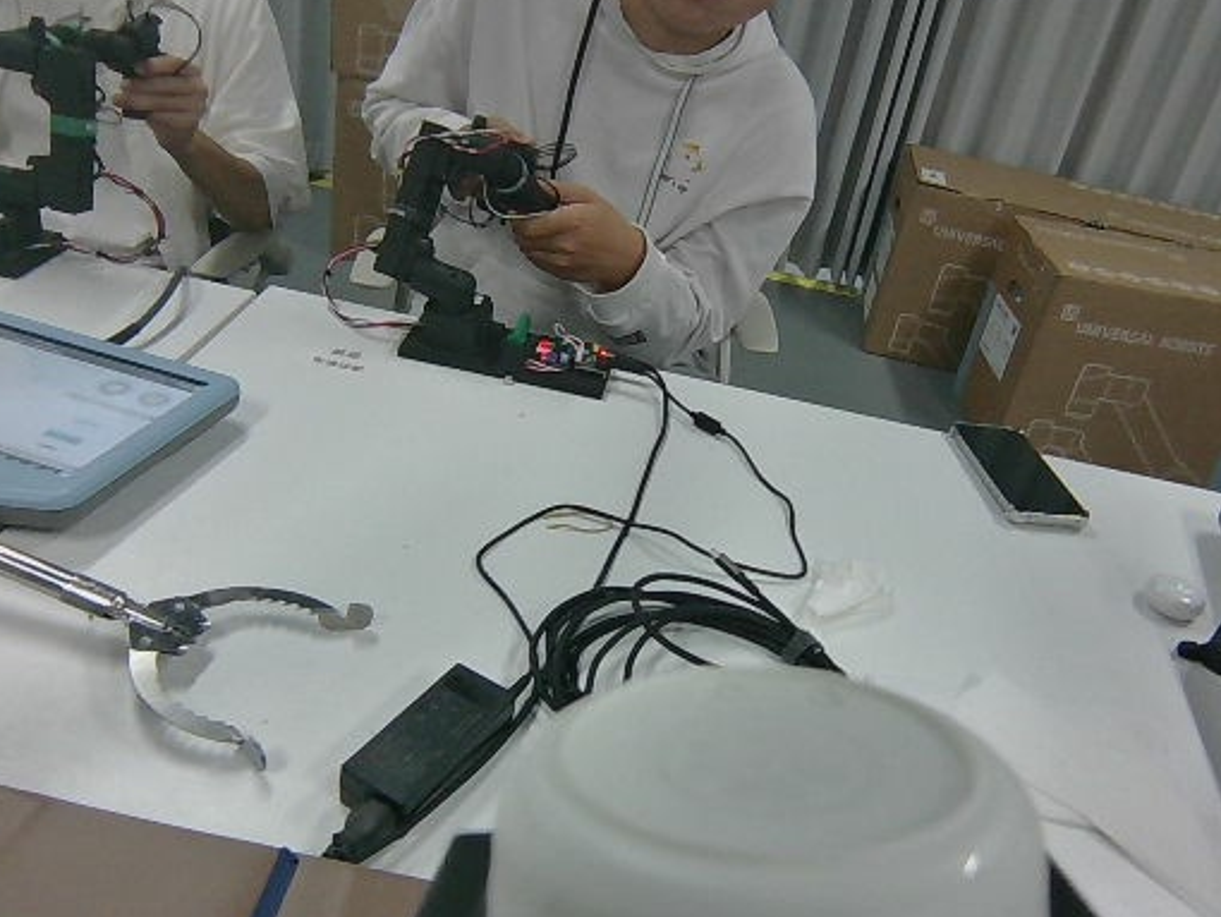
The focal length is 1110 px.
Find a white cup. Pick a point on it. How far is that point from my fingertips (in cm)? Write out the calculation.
Where the fingertips would meet: at (738, 882), depth ≈ 16.0 cm
White cup: at (764, 863), depth ≈ 10.1 cm
Ahead = object depth - fingertip depth = 10.1 - 16.0 = -5.9 cm
Right of the fingertips ≈ -0.2 cm
Down from the fingertips ≈ -2.3 cm
Total distance = √(ahead² + right² + down²) = √((-5.9)² + (-0.2)² + (-2.3)²) = 6.3 cm
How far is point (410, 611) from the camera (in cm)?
75.7
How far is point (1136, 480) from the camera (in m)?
1.110
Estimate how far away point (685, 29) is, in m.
1.209
